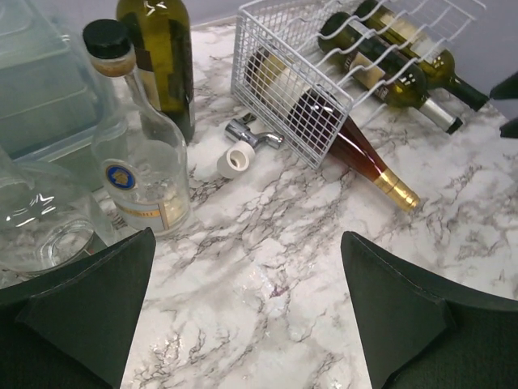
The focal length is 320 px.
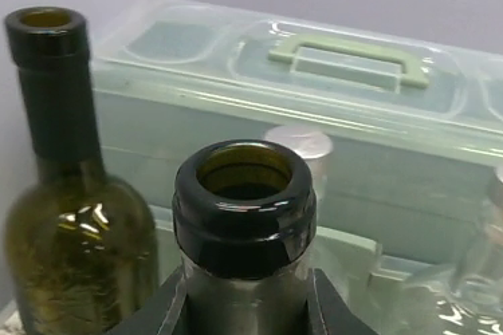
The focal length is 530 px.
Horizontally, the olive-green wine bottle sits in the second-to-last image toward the right.
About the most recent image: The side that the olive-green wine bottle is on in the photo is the left.
